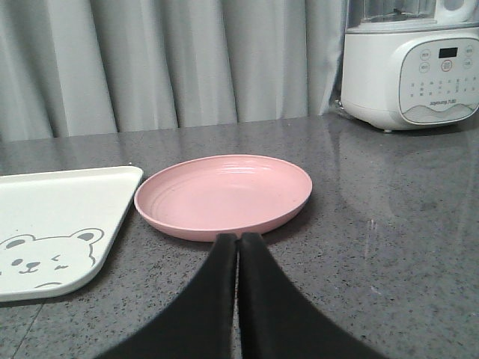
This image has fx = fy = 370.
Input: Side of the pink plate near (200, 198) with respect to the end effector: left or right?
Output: left
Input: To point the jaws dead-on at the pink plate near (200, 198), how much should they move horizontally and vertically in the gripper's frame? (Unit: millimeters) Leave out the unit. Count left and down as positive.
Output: 44, 122
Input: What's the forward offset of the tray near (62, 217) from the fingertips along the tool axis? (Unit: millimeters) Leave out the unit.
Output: 277
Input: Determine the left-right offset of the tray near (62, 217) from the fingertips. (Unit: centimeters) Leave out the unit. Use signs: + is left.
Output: 19.9
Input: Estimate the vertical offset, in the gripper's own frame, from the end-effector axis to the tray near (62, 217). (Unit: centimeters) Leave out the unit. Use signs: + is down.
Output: 13.3
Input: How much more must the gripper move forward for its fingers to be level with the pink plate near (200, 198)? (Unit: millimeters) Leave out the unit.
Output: 300
